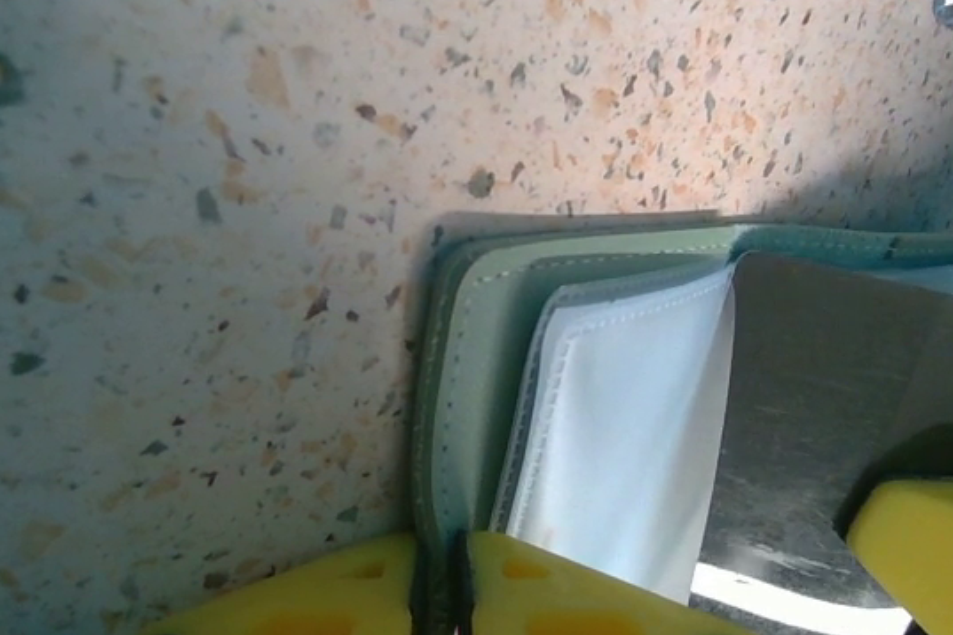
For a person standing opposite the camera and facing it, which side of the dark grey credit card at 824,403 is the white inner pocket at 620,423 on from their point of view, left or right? Right
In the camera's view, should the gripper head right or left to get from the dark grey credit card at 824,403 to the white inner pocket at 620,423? Left
